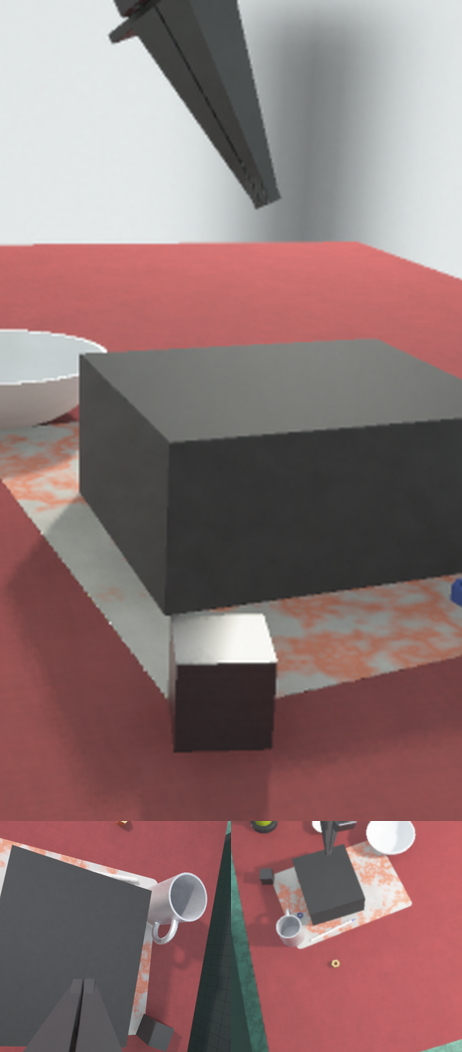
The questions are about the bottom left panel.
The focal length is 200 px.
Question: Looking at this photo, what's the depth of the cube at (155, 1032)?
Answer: Approx. 0.309 m.

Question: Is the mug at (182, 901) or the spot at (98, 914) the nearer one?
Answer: The spot at (98, 914).

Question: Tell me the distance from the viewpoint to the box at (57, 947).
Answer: Approx. 0.204 m.

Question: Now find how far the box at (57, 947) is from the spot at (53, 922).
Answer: Approx. 0.027 m.

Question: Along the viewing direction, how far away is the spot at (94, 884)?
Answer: Approx. 0.222 m.

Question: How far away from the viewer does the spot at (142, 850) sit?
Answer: Approx. 0.349 m.

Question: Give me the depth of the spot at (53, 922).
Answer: Approx. 0.202 m.

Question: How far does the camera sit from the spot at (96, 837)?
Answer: Approx. 0.315 m.

